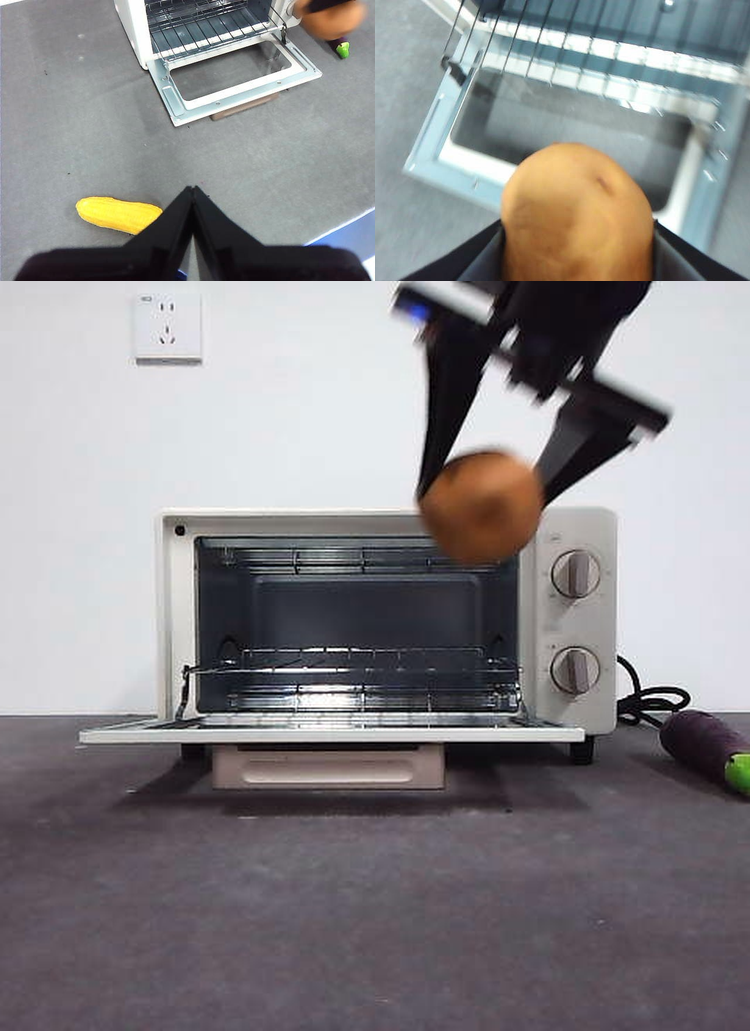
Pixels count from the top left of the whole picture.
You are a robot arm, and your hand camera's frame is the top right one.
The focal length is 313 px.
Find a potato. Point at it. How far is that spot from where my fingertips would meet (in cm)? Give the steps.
Where the fingertips would meet: pixel (580, 226), depth ≈ 13.4 cm
Potato: pixel (579, 240), depth ≈ 9.9 cm
Ahead = object depth − fingertip depth = 9.9 − 13.4 = -3.5 cm
Right of the fingertips ≈ 0.0 cm
Down from the fingertips ≈ -0.2 cm
Distance = √(ahead² + right² + down²) = √((-3.5)² + 0.0² + (-0.2)²) = 3.5 cm
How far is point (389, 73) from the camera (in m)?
0.410
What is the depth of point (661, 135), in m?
0.310
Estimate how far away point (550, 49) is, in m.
0.310
